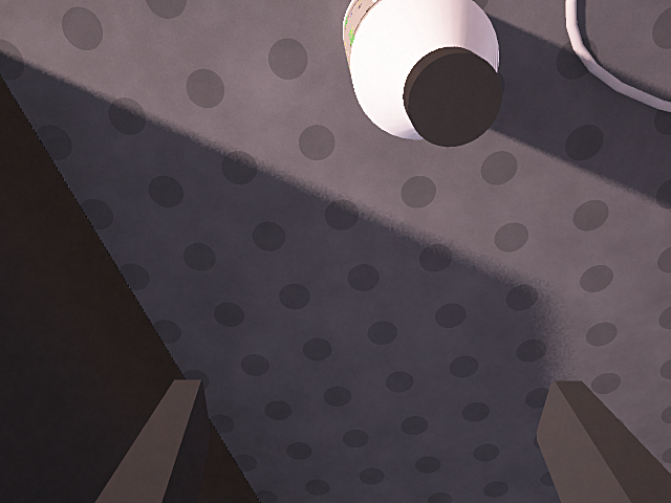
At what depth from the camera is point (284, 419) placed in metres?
0.50

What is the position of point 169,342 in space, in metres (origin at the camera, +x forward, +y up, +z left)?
(0.452, -0.079, 0.146)

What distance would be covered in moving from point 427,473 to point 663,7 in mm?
446

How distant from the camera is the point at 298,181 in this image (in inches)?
15.02

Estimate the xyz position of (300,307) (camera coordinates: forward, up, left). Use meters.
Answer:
(0.437, -0.047, 0.030)

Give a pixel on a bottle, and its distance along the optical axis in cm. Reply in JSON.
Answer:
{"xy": [438, 82], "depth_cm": 16.7}

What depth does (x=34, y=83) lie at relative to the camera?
1.124ft

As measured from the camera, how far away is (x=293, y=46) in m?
0.34

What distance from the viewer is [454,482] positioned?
1.801ft

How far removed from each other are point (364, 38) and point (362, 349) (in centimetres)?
30.3

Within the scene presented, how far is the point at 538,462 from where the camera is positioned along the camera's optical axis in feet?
1.76

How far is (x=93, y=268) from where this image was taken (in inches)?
20.10

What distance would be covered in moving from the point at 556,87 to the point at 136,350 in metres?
0.46

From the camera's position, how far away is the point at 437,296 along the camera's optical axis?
43.3 cm

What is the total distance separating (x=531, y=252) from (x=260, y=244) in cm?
21.1
